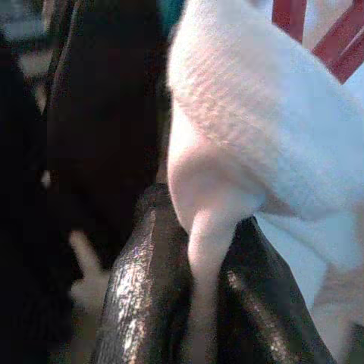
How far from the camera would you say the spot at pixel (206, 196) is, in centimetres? around 5.9 cm
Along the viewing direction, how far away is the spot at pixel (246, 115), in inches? around 2.2 in
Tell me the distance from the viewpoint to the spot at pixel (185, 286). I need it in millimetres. around 58 mm
